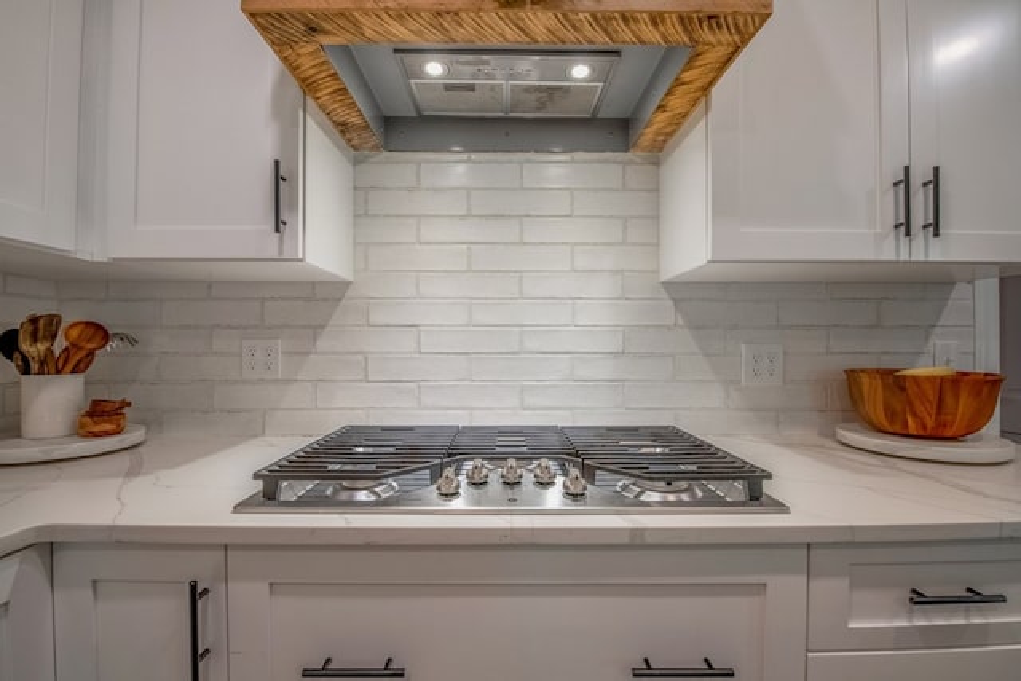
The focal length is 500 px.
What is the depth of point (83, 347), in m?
1.250
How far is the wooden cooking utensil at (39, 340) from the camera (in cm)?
120.5
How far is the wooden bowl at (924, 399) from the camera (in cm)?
118.8
